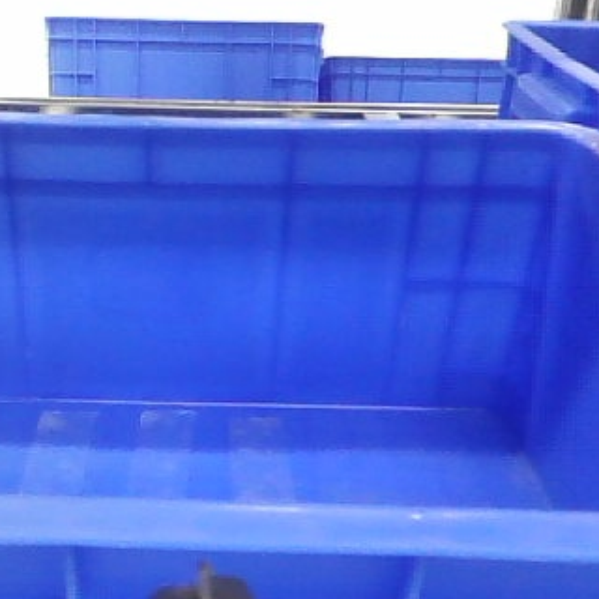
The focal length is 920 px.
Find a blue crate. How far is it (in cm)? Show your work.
Pixel: (102, 57)
Edge pixels: (48, 56), (320, 62)
Size in pixels = sqrt((320 - 48)^2 + (62 - 56)^2) = 272 px
Real size ≈ 42.4 cm
Distance from the camera = focal length * real size / size in pixels = 920 * 42.4 / 272 = 143.4 cm
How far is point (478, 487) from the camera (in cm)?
46.3
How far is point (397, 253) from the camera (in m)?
0.474
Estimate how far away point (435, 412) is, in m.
0.518
